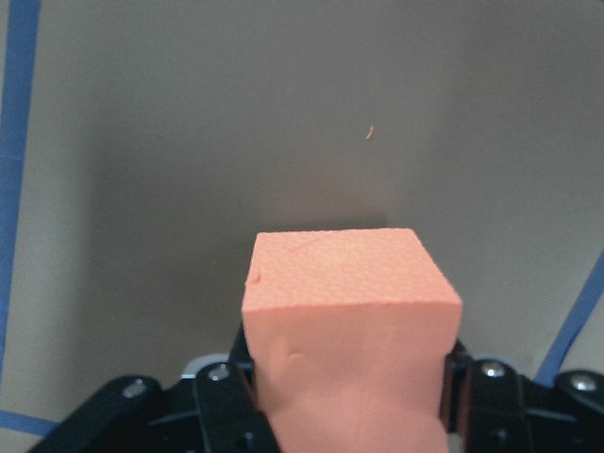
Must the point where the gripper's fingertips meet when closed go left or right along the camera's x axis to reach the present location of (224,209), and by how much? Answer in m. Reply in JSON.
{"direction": "left", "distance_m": 0.044}

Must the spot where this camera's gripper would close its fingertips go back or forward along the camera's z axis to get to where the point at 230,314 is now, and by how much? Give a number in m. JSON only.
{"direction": "forward", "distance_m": 0.024}

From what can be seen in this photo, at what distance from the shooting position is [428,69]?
0.156 m

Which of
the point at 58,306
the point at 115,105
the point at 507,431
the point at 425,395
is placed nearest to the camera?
the point at 507,431

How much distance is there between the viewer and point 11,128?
0.157 metres

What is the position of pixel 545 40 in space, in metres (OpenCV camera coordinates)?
(0.082, -0.065, 0.154)

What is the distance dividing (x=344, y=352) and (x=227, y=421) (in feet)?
0.141

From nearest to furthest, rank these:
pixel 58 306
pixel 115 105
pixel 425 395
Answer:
pixel 425 395 → pixel 115 105 → pixel 58 306

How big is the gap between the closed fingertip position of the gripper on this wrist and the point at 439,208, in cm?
6.1

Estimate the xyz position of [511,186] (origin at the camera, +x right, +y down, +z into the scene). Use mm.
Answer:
(77, -15, 170)

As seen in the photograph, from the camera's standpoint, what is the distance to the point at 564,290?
0.607 ft

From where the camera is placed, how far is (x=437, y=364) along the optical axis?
12.3cm

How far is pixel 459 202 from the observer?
0.171m

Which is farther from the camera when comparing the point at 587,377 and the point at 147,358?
the point at 147,358

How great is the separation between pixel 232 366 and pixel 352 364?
3.3cm

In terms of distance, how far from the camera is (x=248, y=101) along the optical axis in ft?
0.515

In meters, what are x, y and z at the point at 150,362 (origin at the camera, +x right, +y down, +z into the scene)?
(-0.069, 0.059, 0.190)

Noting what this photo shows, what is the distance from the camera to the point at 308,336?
0.391 ft

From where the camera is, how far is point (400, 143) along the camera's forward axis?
163 millimetres

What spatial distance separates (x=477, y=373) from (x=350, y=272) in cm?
4.4

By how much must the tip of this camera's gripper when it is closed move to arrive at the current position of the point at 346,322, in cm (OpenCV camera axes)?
(-0.2, -1.3, -4.1)

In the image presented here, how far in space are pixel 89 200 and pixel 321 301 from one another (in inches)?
4.06

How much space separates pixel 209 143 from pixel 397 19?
7.9 cm

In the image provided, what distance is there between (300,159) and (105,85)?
0.239ft

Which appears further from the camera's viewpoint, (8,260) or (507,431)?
(8,260)

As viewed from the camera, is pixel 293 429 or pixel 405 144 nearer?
pixel 293 429

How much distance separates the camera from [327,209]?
0.171 m
